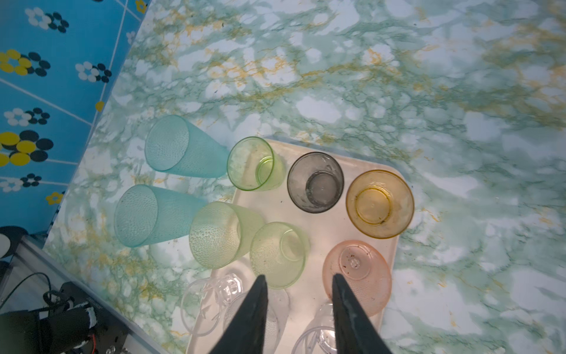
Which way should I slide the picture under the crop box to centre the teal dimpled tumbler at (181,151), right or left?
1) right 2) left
1
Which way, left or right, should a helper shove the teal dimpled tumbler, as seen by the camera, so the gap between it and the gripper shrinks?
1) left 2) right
2
